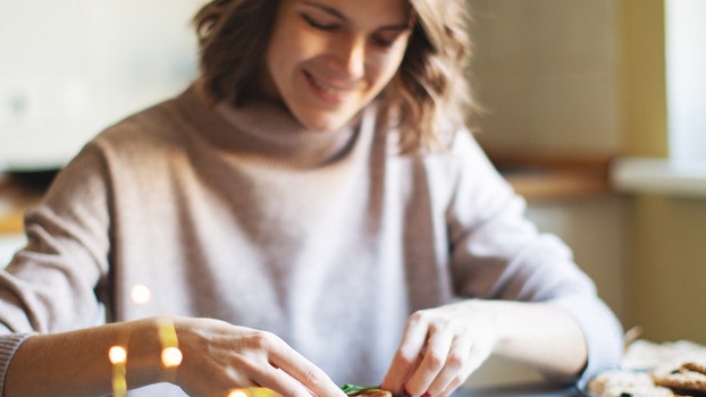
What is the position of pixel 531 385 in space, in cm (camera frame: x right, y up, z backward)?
(22, -23, -120)

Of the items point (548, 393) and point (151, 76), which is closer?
point (548, 393)

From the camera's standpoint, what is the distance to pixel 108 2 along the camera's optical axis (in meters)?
2.41

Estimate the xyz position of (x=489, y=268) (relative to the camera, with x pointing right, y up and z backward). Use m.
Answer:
(0.19, -0.10, -1.38)

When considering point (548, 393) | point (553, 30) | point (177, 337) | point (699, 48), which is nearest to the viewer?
point (177, 337)

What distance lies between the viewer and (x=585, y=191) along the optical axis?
80.3 inches

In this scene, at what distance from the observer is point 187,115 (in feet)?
4.53

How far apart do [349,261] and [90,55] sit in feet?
4.11

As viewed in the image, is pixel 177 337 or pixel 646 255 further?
pixel 646 255

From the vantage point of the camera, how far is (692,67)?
1.87 m

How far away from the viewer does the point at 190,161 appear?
4.45ft

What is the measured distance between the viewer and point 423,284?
143 cm

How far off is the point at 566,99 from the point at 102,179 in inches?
51.2

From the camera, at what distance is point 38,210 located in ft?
4.00

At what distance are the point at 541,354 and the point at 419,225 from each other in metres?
0.34

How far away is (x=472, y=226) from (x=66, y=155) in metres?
1.32

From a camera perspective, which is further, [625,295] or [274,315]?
[625,295]

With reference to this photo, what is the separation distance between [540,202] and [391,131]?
2.30 feet

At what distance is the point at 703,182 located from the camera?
172 cm

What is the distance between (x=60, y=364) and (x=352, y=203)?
1.78 ft

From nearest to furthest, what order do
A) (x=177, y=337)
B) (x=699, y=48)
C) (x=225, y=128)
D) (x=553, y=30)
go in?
(x=177, y=337), (x=225, y=128), (x=699, y=48), (x=553, y=30)

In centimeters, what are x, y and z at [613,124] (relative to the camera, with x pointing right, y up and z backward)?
(56, 16, -211)

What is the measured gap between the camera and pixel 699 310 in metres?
1.81
